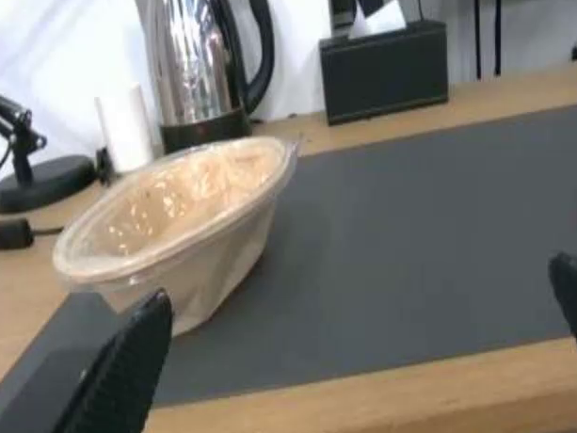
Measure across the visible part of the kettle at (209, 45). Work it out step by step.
Physical span ≈ 20.0 cm
Endpoints: (148, 53), (273, 37)
Span in pixels = √((273 − 148)² + (53 − 37)²) = 126 px
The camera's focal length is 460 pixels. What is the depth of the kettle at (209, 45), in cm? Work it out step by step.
Distance from the camera = focal length × physical span ÷ span in pixels = 460 × 20.0 ÷ 126 = 73.0 cm
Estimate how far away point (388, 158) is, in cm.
55.8
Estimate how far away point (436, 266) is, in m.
0.333
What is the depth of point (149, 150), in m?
0.714
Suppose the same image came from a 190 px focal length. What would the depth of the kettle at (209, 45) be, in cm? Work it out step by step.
Distance from the camera = focal length × physical span ÷ span in pixels = 190 × 20.0 ÷ 126 = 30.2 cm
